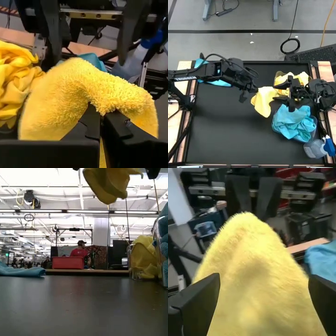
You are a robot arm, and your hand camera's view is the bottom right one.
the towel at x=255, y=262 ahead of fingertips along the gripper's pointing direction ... 1.3 cm
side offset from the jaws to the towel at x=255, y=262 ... 0.7 cm left
